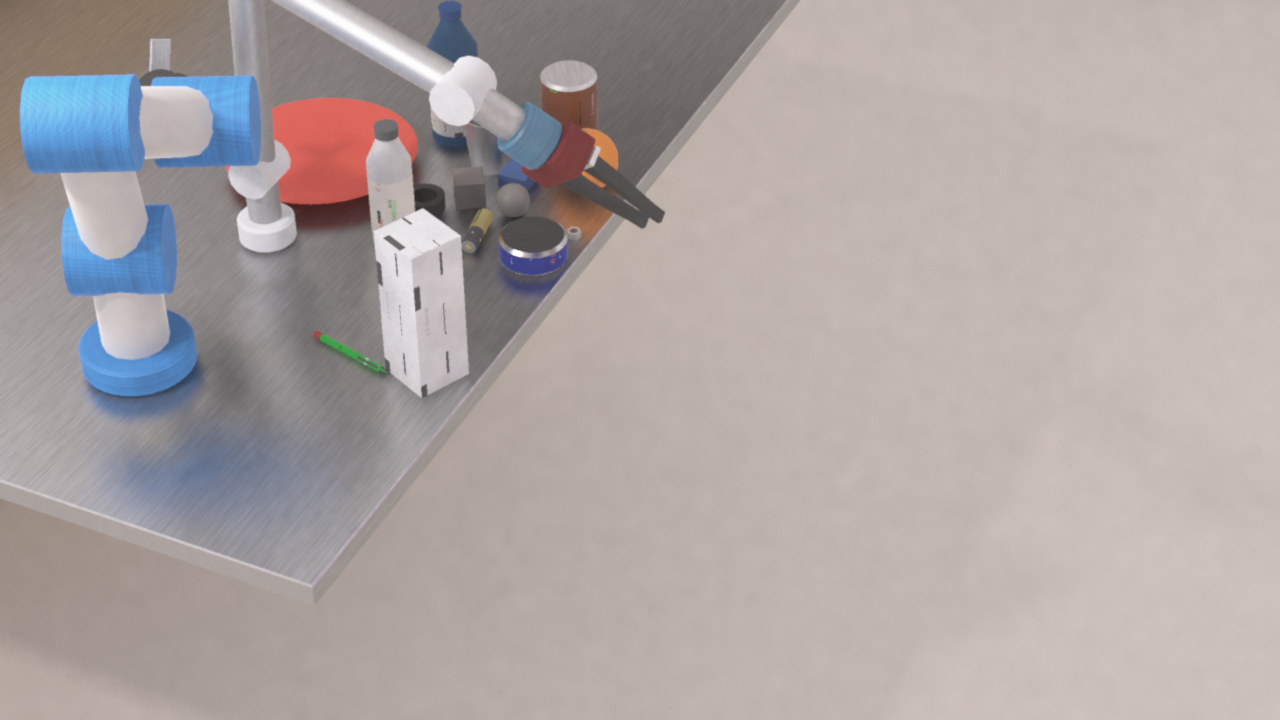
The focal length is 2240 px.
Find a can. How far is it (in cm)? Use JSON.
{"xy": [570, 93], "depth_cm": 287.7}
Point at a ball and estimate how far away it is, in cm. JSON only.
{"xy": [512, 200], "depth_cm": 281.0}
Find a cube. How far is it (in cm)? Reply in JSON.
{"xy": [469, 188], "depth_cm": 283.3}
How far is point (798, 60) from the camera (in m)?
4.65
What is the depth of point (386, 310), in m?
2.53
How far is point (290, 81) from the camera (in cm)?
309.3
